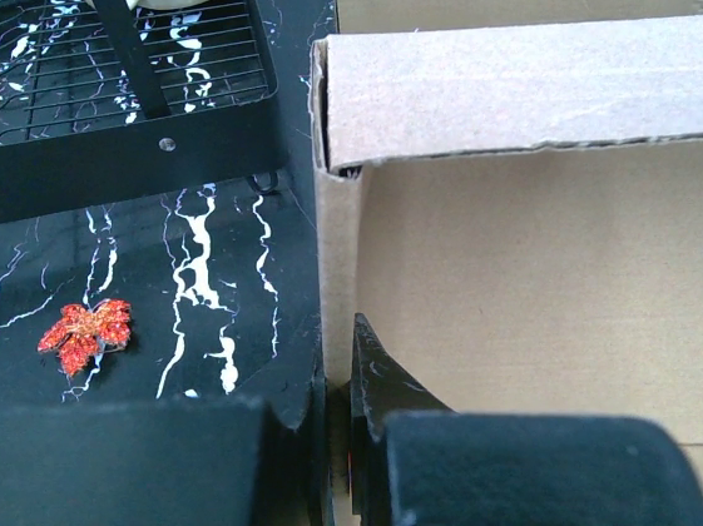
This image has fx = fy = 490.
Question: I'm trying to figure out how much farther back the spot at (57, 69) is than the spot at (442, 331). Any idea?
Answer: The spot at (57, 69) sits 18.8 cm further back.

